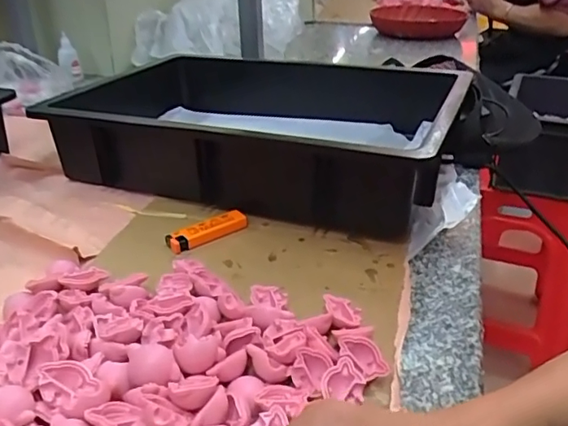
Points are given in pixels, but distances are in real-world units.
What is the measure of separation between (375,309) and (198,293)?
143mm

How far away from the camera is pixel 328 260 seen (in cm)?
50.4

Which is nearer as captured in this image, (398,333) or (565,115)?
(398,333)

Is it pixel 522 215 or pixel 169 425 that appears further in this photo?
pixel 522 215

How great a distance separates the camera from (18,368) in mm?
329

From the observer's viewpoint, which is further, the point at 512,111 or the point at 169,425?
the point at 512,111

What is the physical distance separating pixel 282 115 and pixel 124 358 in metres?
0.51

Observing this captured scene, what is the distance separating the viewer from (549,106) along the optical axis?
1.46 meters

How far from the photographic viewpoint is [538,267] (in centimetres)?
168.6

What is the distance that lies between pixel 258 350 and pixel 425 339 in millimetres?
135

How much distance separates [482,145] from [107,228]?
487 millimetres

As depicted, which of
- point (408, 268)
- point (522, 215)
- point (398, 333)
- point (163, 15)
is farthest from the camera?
point (522, 215)

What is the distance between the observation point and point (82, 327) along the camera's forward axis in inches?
15.68

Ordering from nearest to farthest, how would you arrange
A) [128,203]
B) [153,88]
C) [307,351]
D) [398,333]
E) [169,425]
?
1. [169,425]
2. [307,351]
3. [398,333]
4. [128,203]
5. [153,88]

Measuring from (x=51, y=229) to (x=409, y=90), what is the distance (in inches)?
18.60

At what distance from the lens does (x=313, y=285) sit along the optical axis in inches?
18.72

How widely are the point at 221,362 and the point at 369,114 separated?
49.4cm

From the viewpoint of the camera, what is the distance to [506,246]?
165.6cm

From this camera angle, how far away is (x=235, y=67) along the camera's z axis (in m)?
0.81

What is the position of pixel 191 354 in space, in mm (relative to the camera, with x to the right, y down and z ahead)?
(-61, 93, 358)

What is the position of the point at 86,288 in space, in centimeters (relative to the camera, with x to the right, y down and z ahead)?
(-16.0, 6.1, 44.2)

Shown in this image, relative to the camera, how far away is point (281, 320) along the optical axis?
393 mm

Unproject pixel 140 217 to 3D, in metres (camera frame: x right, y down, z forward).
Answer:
(-0.147, 0.005, 0.560)
